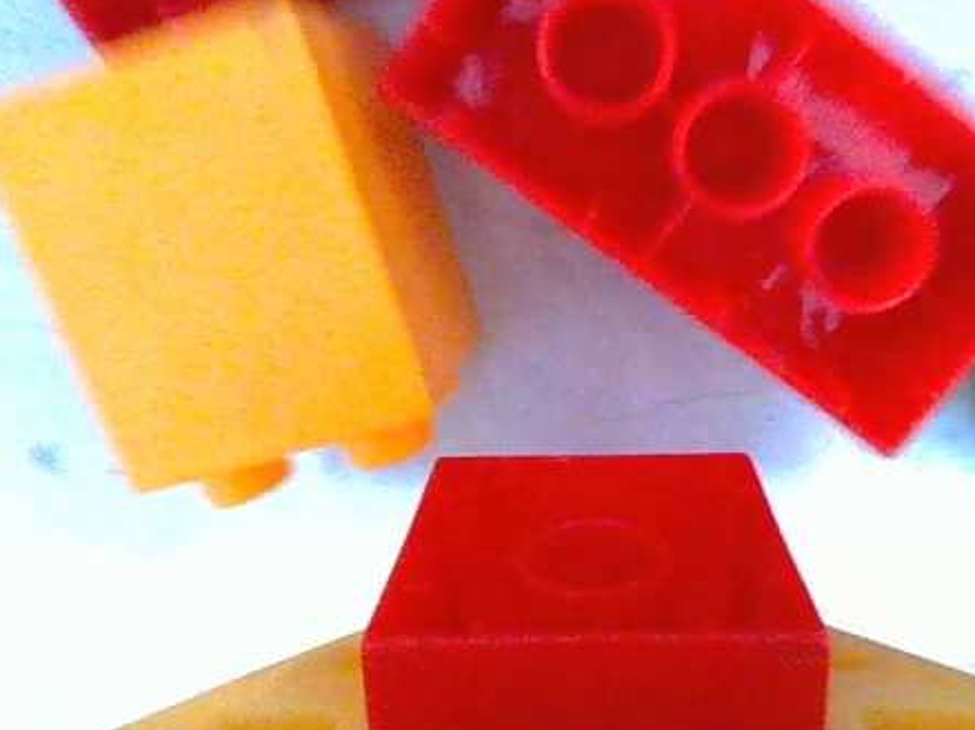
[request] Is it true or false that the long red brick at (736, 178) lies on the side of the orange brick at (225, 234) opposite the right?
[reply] False.
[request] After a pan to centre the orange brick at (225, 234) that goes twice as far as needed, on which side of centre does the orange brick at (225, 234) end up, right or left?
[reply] Right.
